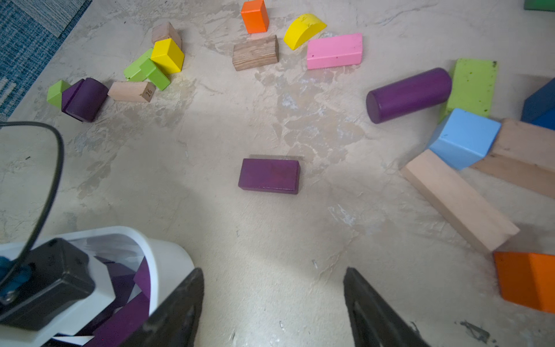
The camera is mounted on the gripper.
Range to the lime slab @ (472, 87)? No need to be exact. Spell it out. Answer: One hundred sixty-nine millimetres.
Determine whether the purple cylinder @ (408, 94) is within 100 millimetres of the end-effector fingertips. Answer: Nope.
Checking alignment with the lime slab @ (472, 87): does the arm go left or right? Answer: Right.
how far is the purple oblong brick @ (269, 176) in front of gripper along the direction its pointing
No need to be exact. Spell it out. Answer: One hundred eight millimetres.
